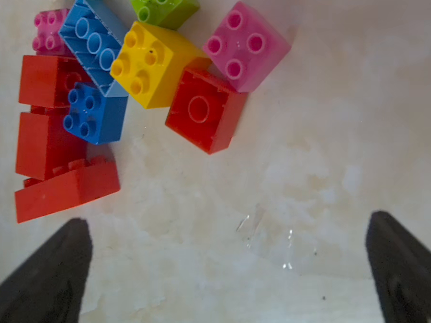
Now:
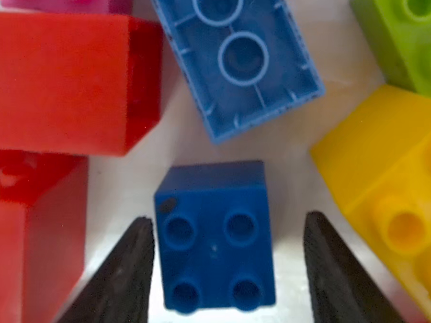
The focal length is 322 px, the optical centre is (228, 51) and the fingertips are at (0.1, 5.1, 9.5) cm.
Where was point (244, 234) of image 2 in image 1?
[90, 107]
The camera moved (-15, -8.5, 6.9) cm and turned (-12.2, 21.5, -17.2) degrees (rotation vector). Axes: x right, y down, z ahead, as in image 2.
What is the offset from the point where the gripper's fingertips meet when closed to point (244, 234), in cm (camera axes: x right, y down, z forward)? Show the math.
Match in image 1: (90, 107)
Lens distortion: small
Without the rotation = (90, 107) rotated by (12.2, -21.5, 17.2) degrees = (-92, -34)
Disparity in x = -92 - 244 = -336 px
Pixels from centre = -92 - 228 = -320 px
Depth = (focal length * move right - pixels from centre * move ahead) / disparity = (322 * (-15) - (-320) * 6.9) / (-336) = (-4830 - (-2208)) / (-336) = -2622 / (-336) = 7.8 cm
Right of the camera ~ 0.4 cm
Down from the camera ~ 4.2 cm
Offset = (right, down, depth) - fingertips = (0.4, 4.2, 7.8) - (0.1, 5.1, 9.5) = (0.3, -0.9, -1.7) cm
Between the fingers? maybe
